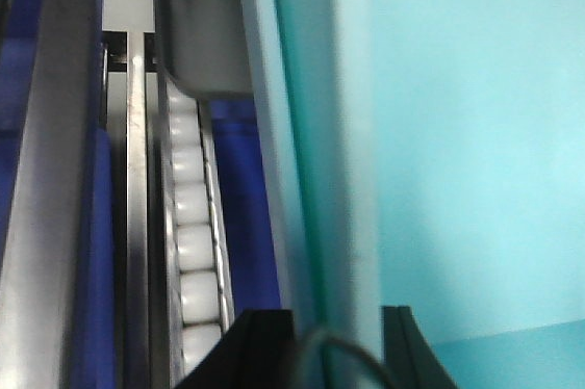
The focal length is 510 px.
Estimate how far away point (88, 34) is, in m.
0.37
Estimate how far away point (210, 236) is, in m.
0.35
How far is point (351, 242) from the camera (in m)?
0.08
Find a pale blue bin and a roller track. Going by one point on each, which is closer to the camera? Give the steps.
Pale blue bin: pixel (496, 173), depth ≈ 20.1 cm
Roller track: pixel (192, 235), depth ≈ 34.7 cm
Depths: 20.1 < 34.7
Closer: pale blue bin
